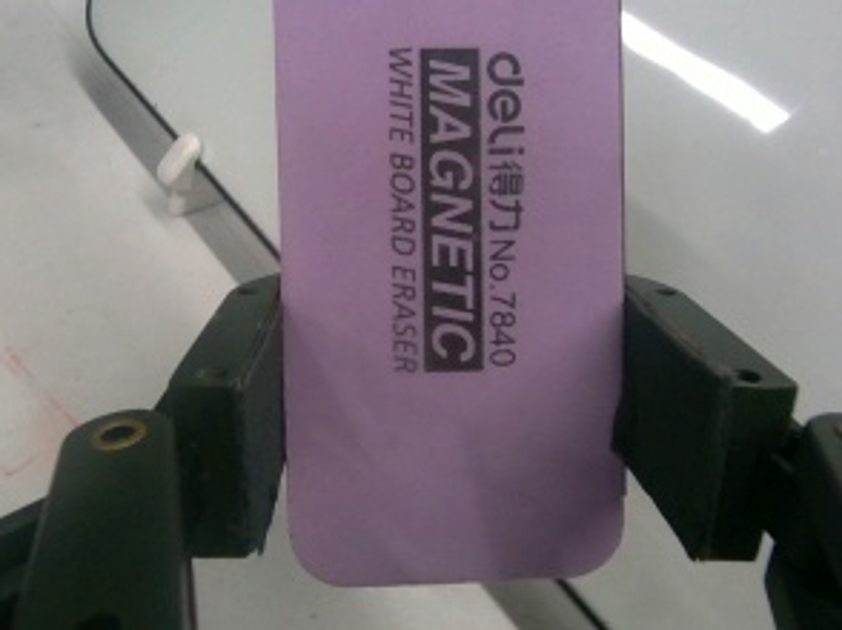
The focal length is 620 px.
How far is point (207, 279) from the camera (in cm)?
24.6
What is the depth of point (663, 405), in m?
0.082
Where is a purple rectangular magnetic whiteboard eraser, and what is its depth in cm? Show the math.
Position in the image: (451, 113)
Opposite edges: (285, 264), (620, 259)
Size in the image = √((620 − 285)² + (264 − 259)²) = 335 px
True size ≈ 4.9 cm
Distance = focal length × true size / size in the image = 620 × 4.9 / 335 = 9.1 cm
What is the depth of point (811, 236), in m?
0.148
